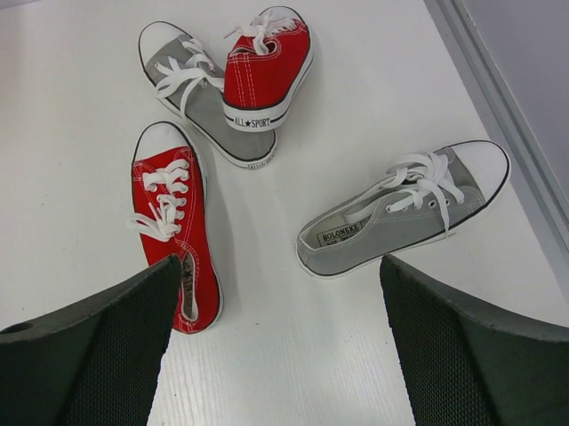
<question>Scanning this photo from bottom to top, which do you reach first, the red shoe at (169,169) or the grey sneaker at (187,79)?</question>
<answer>The red shoe.</answer>
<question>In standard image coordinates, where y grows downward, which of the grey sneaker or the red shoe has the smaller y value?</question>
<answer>The grey sneaker.</answer>
